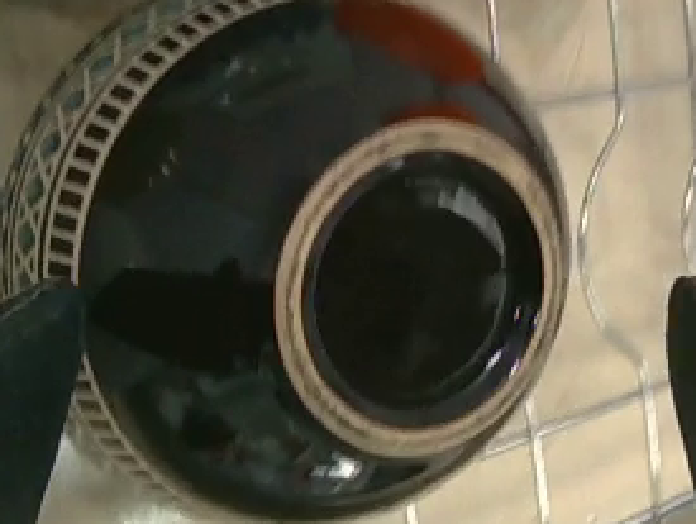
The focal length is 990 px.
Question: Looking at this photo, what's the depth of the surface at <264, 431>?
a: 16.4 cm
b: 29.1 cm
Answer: a

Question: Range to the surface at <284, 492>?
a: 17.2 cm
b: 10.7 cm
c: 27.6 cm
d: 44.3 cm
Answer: a

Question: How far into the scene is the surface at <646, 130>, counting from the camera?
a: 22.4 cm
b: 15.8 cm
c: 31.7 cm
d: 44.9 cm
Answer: c

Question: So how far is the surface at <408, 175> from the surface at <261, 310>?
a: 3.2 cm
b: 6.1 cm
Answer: a

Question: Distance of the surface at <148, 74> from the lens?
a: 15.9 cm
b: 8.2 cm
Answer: a

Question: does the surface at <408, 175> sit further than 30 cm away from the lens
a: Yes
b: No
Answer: b

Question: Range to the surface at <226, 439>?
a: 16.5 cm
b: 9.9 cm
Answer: a

